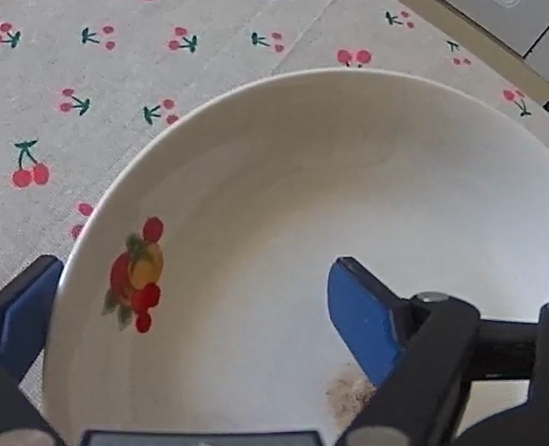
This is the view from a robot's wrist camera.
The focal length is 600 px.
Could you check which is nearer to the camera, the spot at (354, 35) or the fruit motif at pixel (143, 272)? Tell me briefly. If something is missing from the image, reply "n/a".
That would be the fruit motif at pixel (143, 272).
